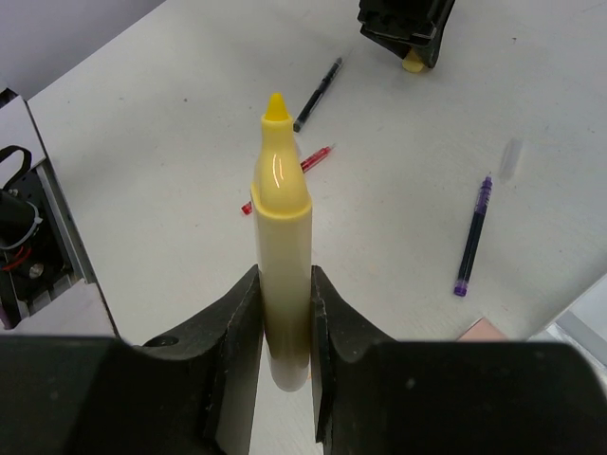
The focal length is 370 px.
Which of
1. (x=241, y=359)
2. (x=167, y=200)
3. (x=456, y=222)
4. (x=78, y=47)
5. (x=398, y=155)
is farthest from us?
(x=78, y=47)

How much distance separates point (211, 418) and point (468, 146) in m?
0.368

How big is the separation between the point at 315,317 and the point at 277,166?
0.138 feet

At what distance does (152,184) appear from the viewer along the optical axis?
1.507ft

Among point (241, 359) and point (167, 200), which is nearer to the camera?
point (241, 359)

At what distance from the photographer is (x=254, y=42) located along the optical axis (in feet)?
1.715

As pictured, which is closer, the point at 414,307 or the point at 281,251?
the point at 281,251

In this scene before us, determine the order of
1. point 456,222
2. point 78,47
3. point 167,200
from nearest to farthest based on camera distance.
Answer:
point 456,222
point 167,200
point 78,47

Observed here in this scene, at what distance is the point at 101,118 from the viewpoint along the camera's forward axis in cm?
54.4

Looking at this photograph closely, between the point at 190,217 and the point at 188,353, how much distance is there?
37.5 cm

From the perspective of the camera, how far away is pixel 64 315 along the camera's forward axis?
1.352 ft

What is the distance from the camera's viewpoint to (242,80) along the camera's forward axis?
0.496 metres

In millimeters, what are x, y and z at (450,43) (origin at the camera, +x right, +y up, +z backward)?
(170, 221, -427)

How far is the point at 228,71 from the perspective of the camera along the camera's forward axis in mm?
511

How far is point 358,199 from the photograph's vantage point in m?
0.373

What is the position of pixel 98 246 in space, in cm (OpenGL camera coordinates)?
(-24.5, -1.6, -44.0)

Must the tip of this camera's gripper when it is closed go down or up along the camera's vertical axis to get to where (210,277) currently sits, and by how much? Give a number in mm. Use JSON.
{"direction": "down", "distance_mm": 29}

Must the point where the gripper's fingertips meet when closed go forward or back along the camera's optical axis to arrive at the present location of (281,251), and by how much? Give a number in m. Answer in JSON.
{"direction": "back", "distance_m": 0.054}

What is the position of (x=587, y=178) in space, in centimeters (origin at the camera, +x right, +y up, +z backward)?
(24.9, 4.8, -32.2)

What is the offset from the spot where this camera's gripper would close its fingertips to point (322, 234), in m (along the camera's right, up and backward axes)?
(0.025, 0.015, -0.218)

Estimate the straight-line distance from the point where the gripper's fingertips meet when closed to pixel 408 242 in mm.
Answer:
217

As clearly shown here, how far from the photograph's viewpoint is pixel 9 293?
0.437m

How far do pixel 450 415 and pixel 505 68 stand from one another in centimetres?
45.6

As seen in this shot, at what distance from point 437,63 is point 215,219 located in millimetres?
307

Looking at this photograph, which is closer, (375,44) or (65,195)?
(375,44)

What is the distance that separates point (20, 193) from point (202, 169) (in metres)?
0.276

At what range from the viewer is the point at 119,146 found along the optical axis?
0.507m
